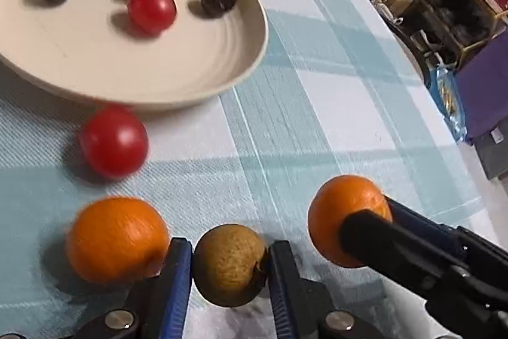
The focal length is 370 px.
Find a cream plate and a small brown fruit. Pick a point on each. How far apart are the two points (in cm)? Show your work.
Cream plate: pixel (97, 73), depth ≈ 21.8 cm
Small brown fruit: pixel (229, 274), depth ≈ 12.5 cm
Gap in the image plane ≈ 12.6 cm
Depth gap = 21.8 - 12.5 = 9.3 cm
Straight-line distance = sqrt(gap in the image plane^2 + depth gap^2) = sqrt(12.6^2 + 9.3^2) = 15.7 cm
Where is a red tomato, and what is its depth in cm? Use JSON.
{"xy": [115, 142], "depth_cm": 17.1}
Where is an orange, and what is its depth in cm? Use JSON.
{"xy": [118, 239], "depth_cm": 13.3}
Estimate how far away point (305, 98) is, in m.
0.30
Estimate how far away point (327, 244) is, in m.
0.17
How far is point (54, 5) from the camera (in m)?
0.23
